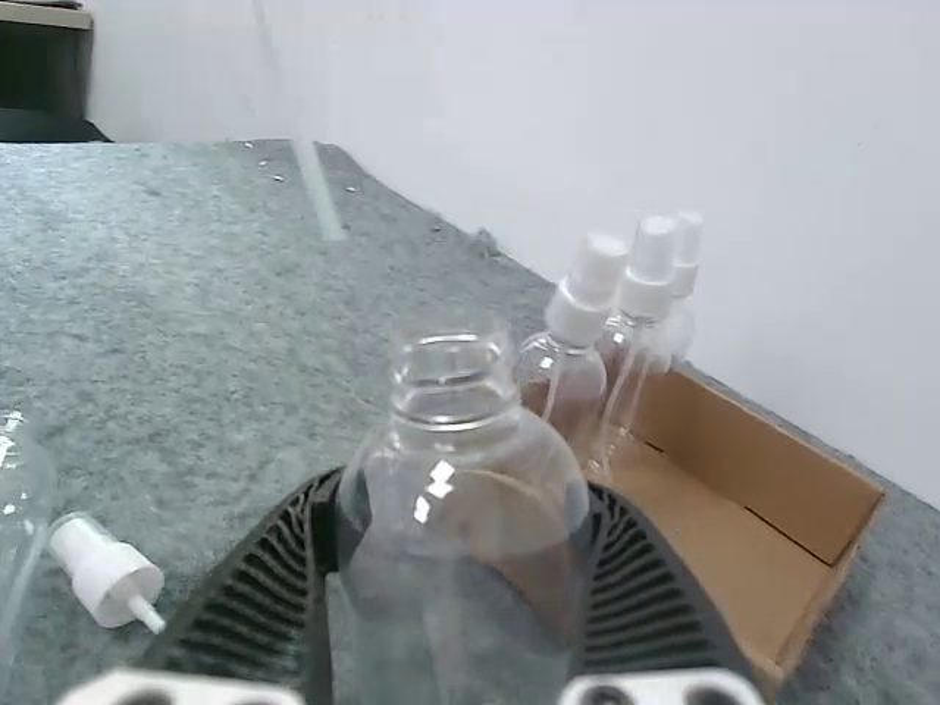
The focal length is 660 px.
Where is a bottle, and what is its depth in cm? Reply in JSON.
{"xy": [464, 517], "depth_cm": 10.6}
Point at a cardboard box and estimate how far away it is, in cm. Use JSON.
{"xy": [765, 514], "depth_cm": 35.2}
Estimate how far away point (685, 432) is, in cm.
37.3
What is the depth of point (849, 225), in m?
0.41
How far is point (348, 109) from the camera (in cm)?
69.3
